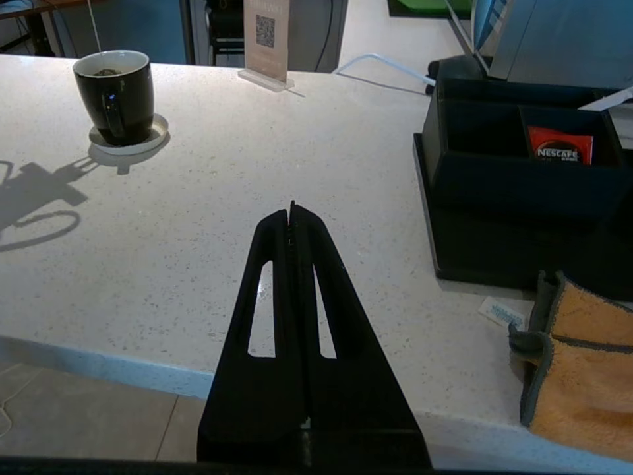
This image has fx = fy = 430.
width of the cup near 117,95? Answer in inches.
Around 3.2 in across.

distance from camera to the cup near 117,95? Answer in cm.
Somewhere near 48.0 cm.

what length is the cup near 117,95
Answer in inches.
That's around 4.7 in.

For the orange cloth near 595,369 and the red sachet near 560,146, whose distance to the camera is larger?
That's the red sachet.

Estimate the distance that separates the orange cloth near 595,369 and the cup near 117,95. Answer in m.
It comes to 0.494 m.

